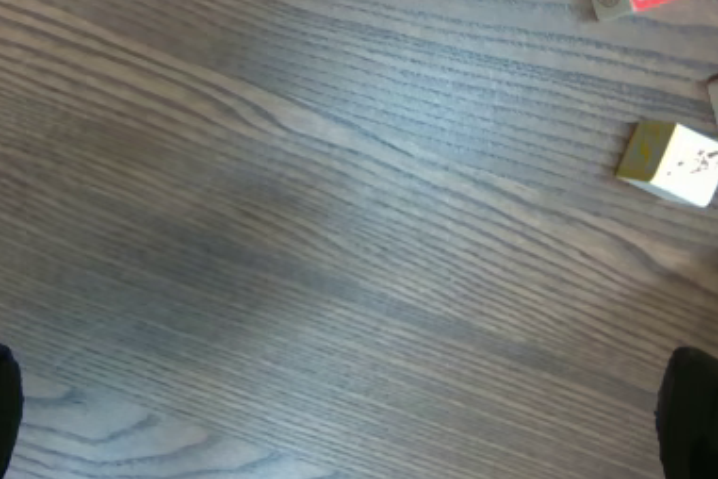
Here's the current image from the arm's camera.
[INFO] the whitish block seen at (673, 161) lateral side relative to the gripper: right
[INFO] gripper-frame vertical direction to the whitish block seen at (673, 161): down
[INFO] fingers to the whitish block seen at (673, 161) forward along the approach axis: 6.9 inches
